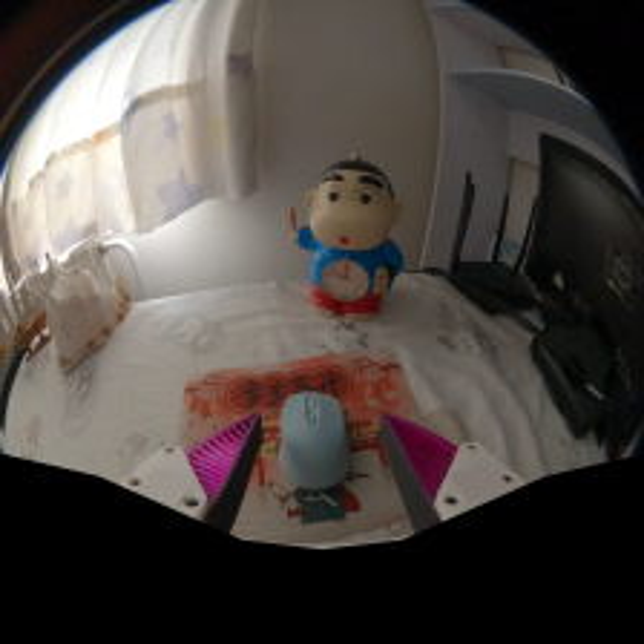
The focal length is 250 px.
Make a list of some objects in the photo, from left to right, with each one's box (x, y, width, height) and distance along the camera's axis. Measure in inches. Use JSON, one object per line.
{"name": "red mouse pad", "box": [181, 348, 242, 195], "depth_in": 11.1}
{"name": "light blue computer mouse", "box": [279, 391, 72, 98], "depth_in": 7.3}
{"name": "cartoon boy figurine clock", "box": [290, 155, 112, 164], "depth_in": 10.0}

